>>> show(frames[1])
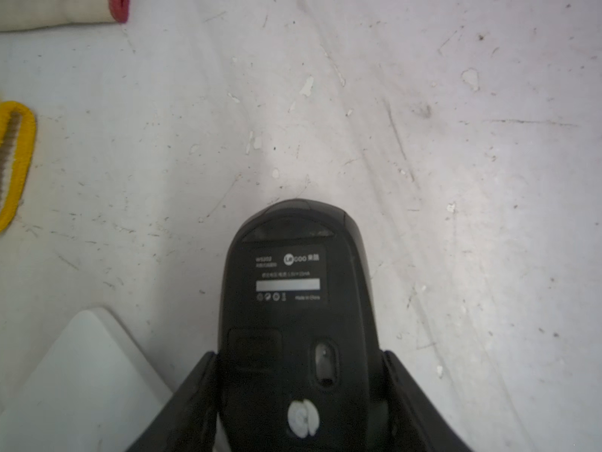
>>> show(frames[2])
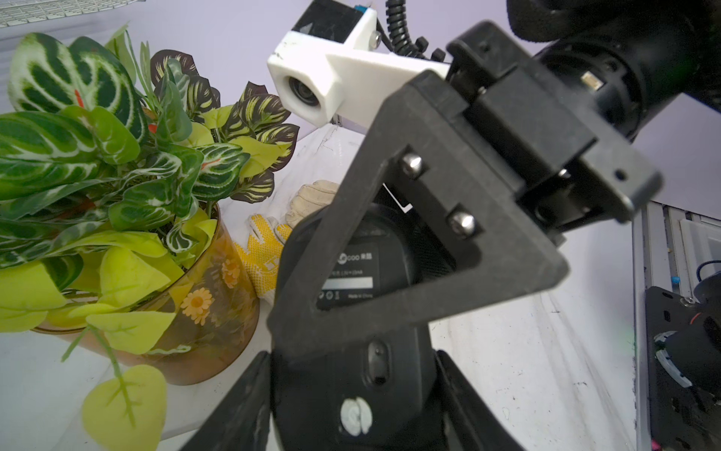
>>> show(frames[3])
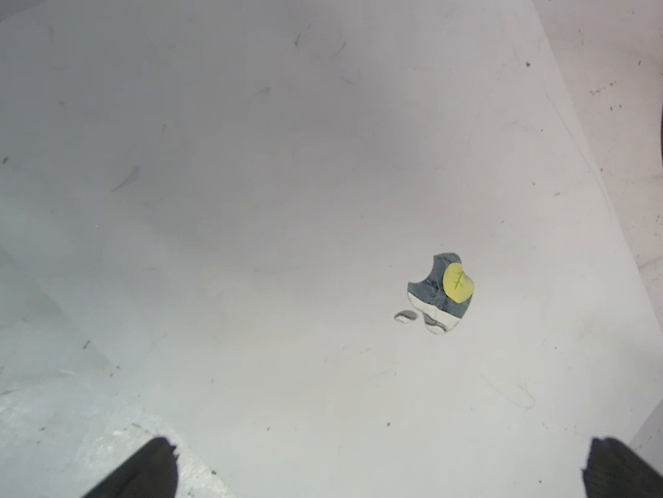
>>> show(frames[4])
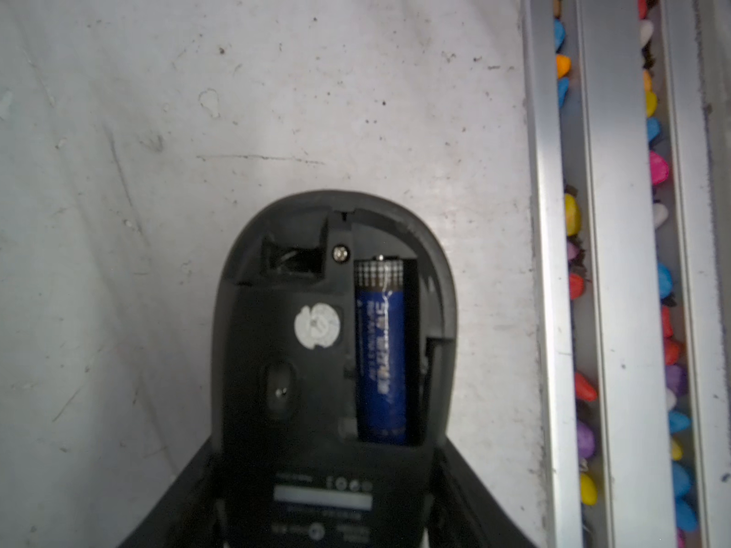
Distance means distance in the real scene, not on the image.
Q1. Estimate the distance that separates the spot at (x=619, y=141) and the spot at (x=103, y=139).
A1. Roughly 182 millimetres

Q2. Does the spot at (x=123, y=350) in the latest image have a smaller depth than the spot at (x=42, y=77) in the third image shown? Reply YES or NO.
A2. YES

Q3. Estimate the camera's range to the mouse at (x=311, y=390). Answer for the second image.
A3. Roughly 78 millimetres

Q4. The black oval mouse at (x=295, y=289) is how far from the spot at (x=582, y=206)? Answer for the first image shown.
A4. Roughly 119 millimetres

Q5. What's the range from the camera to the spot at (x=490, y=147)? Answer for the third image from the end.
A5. Roughly 70 millimetres

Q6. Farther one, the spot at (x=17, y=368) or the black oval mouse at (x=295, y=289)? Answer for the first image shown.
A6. The spot at (x=17, y=368)

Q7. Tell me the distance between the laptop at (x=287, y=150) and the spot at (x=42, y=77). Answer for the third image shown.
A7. Roughly 74 millimetres

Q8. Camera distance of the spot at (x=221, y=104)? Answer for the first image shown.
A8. Roughly 136 millimetres

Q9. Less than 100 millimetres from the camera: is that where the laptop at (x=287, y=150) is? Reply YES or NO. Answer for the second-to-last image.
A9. NO

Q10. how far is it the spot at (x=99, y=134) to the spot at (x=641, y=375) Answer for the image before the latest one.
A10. Roughly 304 millimetres

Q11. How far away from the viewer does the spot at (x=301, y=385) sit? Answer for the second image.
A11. Roughly 79 millimetres

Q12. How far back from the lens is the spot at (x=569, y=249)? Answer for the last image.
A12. Roughly 121 millimetres

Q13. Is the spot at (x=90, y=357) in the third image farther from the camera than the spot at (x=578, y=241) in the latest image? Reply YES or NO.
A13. YES

